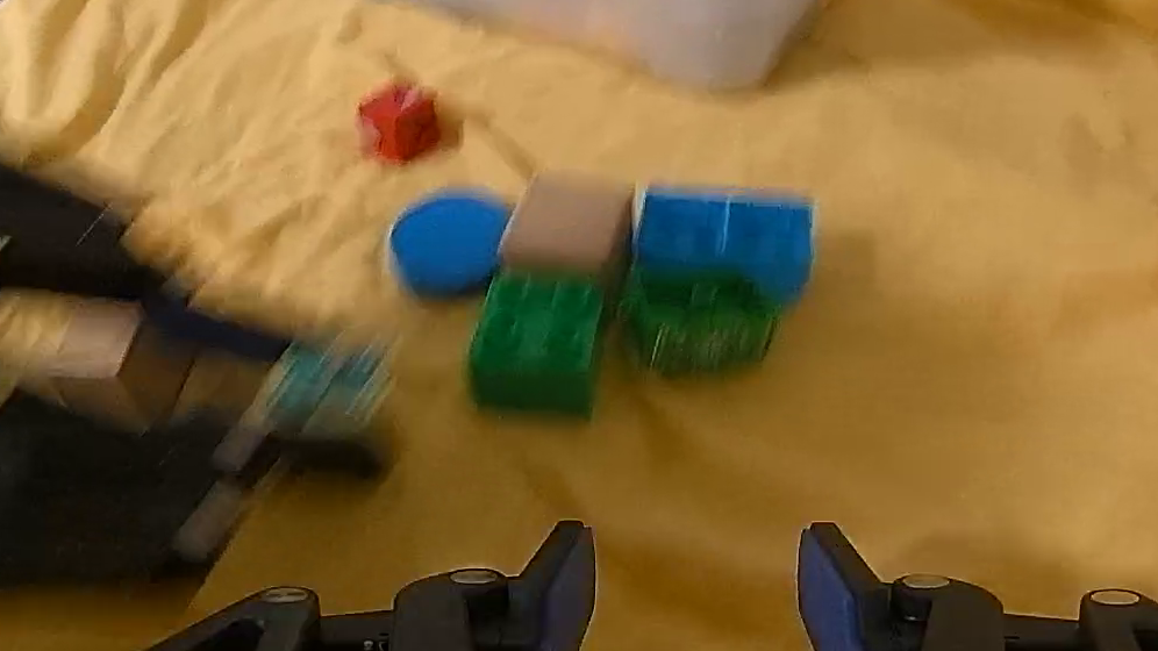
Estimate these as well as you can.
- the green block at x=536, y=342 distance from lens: 214 mm
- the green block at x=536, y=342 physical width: 32 mm
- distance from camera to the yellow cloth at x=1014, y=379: 231 mm
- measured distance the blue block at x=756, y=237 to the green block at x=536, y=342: 68 mm
